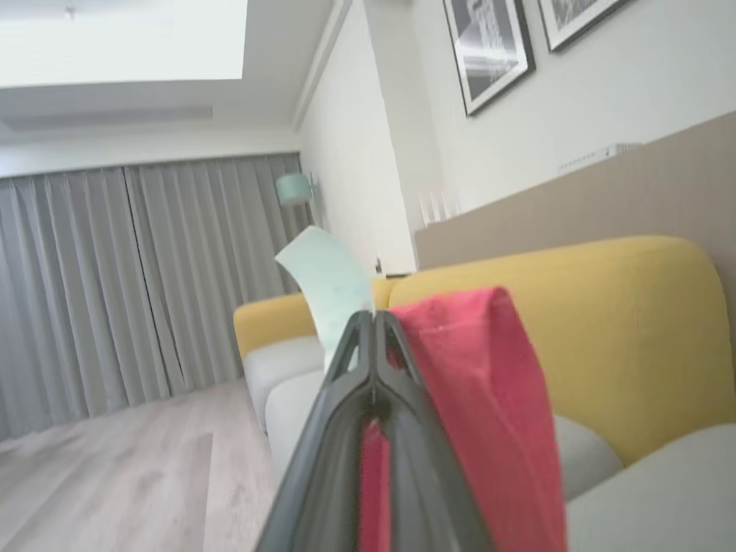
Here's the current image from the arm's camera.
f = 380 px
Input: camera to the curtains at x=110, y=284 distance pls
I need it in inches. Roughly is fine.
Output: Depth: 120in.
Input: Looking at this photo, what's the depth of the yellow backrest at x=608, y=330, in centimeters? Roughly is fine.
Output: I'd estimate 71cm.
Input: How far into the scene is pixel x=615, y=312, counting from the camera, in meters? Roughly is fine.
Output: 0.70m.
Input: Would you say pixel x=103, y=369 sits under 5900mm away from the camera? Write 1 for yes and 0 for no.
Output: 1
